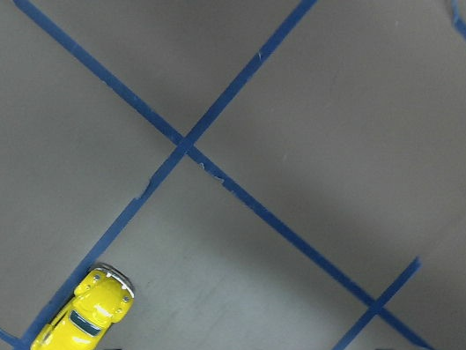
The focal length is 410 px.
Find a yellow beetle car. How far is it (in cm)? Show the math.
Position in the image: (100, 301)
Edges: (62, 308), (100, 339)
Size in the image = √((100 − 62)² + (339 − 308)²) = 49 px
True size ≈ 4.3 cm
Distance from the camera = focal length × true size / size in the image = 410 × 4.3 / 49 = 36.0 cm
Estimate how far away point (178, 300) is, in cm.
38.7
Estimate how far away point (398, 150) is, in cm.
37.7
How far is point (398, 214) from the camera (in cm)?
38.7
